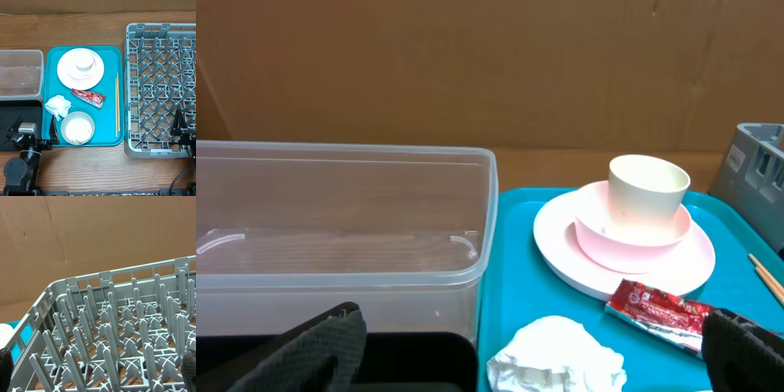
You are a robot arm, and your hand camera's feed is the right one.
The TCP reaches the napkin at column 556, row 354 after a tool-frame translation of 0.01 m to the right, 0.11 m down and 0.08 m forward.
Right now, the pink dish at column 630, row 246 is 0.24 m from the gripper tips.
